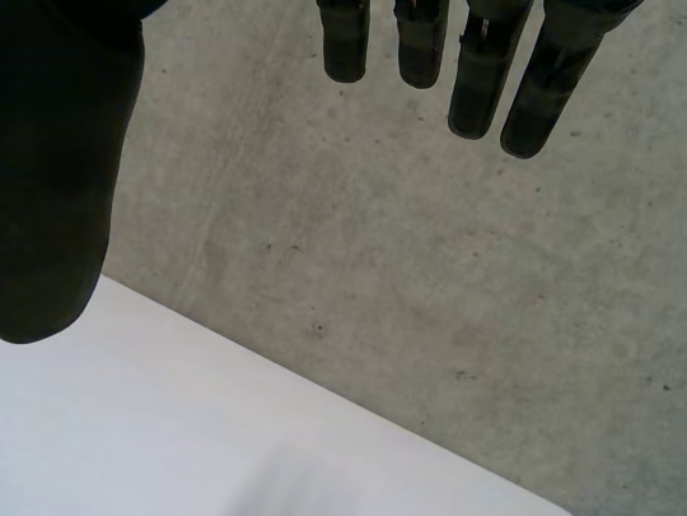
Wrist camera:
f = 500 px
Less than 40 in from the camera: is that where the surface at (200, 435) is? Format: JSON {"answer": true}
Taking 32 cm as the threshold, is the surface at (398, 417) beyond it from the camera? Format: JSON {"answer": true}
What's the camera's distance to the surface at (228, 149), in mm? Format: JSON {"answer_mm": 689}
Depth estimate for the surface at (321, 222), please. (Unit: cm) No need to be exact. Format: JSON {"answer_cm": 68}
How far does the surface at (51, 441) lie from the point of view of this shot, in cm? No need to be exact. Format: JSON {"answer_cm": 41}
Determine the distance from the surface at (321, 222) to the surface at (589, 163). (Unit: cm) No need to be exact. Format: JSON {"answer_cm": 34}
